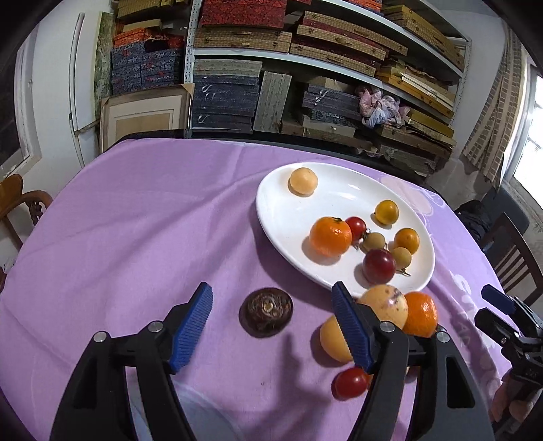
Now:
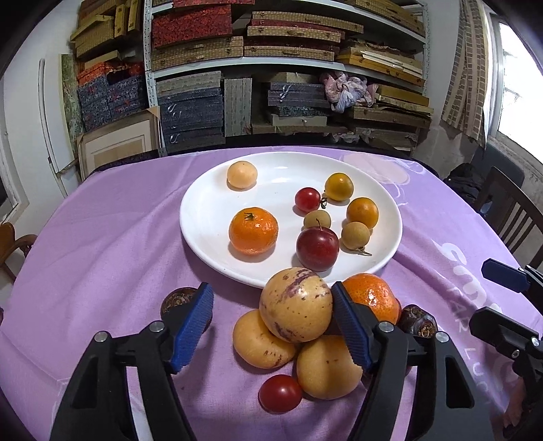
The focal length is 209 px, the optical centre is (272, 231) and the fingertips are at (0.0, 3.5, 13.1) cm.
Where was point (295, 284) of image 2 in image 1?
[393, 298]
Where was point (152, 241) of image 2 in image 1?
[215, 232]
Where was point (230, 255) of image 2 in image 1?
[305, 258]
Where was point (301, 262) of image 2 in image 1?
[364, 275]
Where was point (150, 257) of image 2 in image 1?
[217, 250]
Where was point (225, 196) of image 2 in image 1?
[289, 199]
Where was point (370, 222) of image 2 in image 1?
[412, 250]
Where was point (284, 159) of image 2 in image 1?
[339, 174]
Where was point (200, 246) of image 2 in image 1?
[283, 246]
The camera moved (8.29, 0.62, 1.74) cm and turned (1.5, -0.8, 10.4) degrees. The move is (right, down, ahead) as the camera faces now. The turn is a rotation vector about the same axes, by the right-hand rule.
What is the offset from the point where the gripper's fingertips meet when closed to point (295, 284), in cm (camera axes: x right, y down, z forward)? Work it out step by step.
Same point in image 1: (393, 298)
Lens distortion: too large to triangulate
Estimated depth ~ 10.8 cm
Right of the camera = (x - centre x) * depth / focal length = (295 - 272) * 10.8 / 209 = 1.2 cm
Down from the camera = (y - centre y) * depth / focal length = (284 - 231) * 10.8 / 209 = 2.7 cm
From the fingertips = (right, down, depth) - fingertips = (1.2, 2.7, 10.8) - (0.0, 3.5, 13.1) = (1.2, -0.8, -2.3) cm
Between the fingers? maybe
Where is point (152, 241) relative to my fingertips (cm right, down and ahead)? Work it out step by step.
Same point in image 1: (215, 232)
Lens distortion: too large to triangulate
Estimated depth ~ 21.8 cm
Right of the camera ~ -14.1 cm
Down from the camera ~ 1.2 cm
From the fingertips = (right, down, depth) - fingertips = (-14.1, 1.2, 21.8) - (0.0, 3.5, 13.1) = (-14.1, -2.3, 8.7) cm
Between the fingers? no
